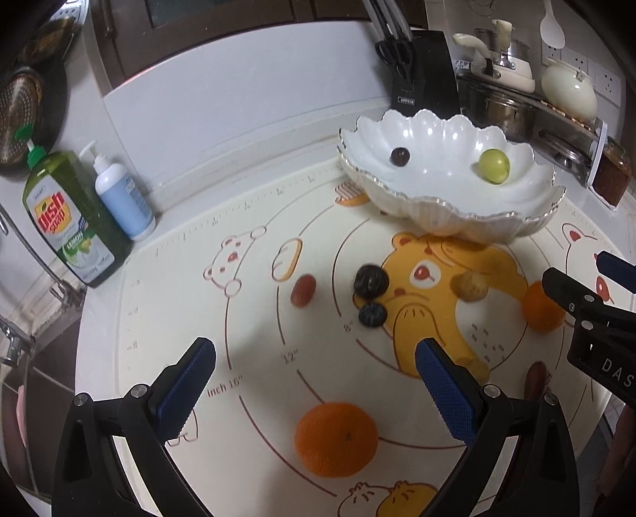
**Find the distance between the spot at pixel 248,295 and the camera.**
approx. 22.1 cm

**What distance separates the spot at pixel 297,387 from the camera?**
approx. 16.1 cm

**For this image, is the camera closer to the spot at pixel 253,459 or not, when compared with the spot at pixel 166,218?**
yes

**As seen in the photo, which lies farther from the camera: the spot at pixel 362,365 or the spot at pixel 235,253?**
the spot at pixel 235,253

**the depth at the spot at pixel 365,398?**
approx. 14.8 cm

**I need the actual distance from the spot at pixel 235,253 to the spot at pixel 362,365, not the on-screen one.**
approx. 17.9 cm

